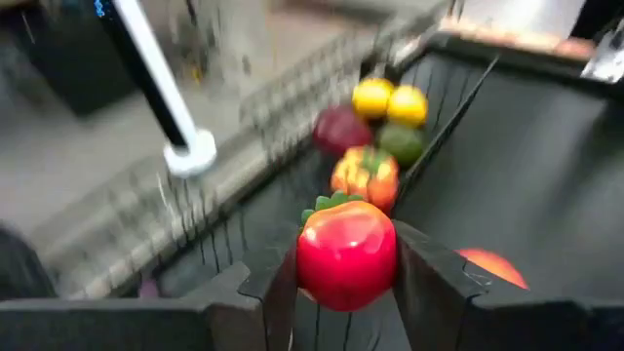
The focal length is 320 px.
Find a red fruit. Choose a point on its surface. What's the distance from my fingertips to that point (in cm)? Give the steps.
Where the fingertips would meet: at (344, 233), depth ≈ 11.0 cm
Red fruit: at (341, 133), depth ≈ 43.1 cm
Forward = object depth - fingertip depth = 43.1 - 11.0 = 32.1 cm
Right of the fingertips ≈ 2.7 cm
Down from the fingertips ≈ -8.1 cm
Distance = √(forward² + right² + down²) = √(32.1² + 2.7² + (-8.1)²) = 33.2 cm
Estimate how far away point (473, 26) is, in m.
0.734
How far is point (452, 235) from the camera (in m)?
0.370
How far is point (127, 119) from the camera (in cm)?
220.6
